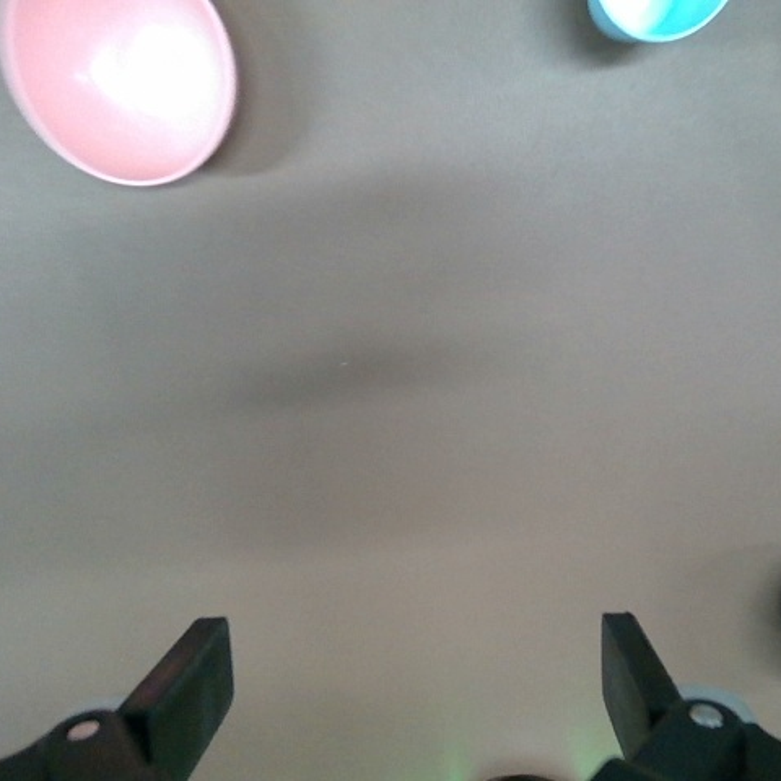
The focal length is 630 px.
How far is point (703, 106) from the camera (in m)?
0.416
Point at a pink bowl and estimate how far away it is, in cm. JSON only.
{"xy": [116, 85], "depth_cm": 41.1}
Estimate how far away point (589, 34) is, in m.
0.402
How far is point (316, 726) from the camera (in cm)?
64.4
